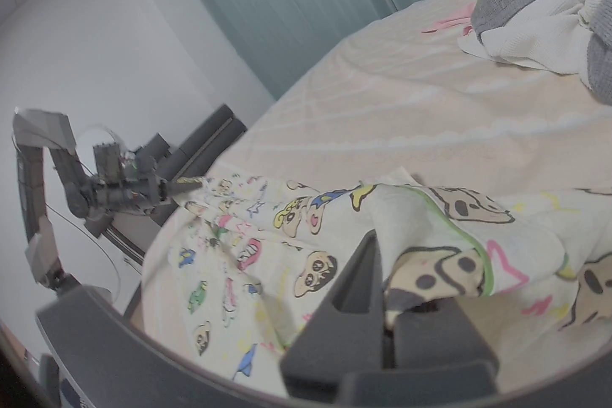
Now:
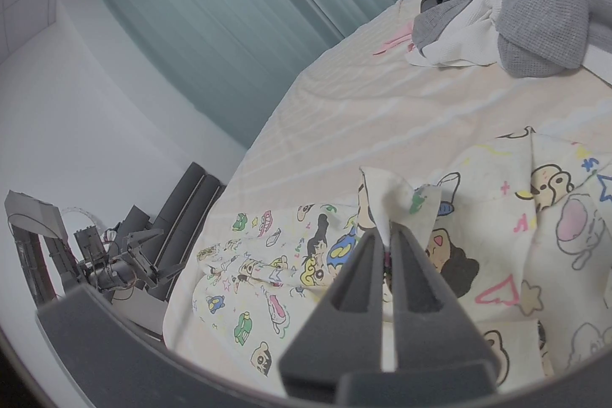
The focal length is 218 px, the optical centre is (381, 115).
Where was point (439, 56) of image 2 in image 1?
[501, 47]
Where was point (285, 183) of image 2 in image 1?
[289, 151]
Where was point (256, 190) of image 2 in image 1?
[263, 148]
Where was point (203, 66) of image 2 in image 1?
[252, 14]
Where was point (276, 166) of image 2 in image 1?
[288, 129]
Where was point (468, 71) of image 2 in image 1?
[535, 75]
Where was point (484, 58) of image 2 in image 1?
[562, 65]
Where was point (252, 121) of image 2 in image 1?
[288, 76]
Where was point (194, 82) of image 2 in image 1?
[240, 27]
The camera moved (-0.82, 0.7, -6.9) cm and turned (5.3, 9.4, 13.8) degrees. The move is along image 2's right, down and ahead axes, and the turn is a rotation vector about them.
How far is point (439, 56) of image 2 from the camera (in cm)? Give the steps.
In image 1: (501, 47)
Lens distortion: too large to triangulate
Estimated depth ≈ 31.3 cm
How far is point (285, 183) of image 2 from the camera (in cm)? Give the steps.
In image 1: (289, 151)
Lens distortion: too large to triangulate
Estimated depth ≈ 40.3 cm
